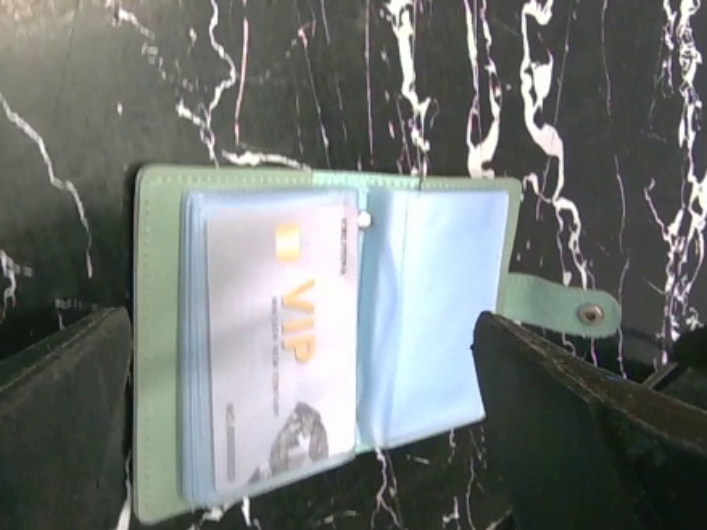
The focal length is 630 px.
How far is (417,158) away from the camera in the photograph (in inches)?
9.31

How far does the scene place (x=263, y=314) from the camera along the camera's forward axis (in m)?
0.19

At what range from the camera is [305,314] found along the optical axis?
0.657 ft

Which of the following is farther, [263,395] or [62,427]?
[263,395]

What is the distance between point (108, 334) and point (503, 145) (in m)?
0.19

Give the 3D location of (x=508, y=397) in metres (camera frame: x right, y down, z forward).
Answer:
(0.031, 0.027, 0.131)

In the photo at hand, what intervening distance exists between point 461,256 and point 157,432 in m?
0.12

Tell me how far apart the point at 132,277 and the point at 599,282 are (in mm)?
251

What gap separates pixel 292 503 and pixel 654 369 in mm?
270

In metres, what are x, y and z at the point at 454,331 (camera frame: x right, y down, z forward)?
(0.038, 0.025, 0.245)

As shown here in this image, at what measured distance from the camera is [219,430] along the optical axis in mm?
187

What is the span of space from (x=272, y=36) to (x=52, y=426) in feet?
0.43

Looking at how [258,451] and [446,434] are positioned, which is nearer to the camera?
[258,451]

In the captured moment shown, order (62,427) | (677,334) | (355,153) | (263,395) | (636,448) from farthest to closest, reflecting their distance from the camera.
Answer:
(677,334), (355,153), (263,395), (62,427), (636,448)

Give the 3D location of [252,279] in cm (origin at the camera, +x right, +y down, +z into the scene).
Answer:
(-3.0, 0.4, 18.6)

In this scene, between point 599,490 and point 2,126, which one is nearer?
point 599,490

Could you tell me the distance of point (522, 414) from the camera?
122mm

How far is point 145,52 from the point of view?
0.16 metres

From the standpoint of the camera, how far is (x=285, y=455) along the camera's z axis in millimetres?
204

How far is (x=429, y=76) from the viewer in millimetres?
233

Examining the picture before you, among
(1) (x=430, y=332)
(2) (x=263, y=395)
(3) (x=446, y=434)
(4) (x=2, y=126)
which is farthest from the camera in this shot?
(3) (x=446, y=434)

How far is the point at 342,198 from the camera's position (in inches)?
7.96

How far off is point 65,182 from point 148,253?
0.095 ft
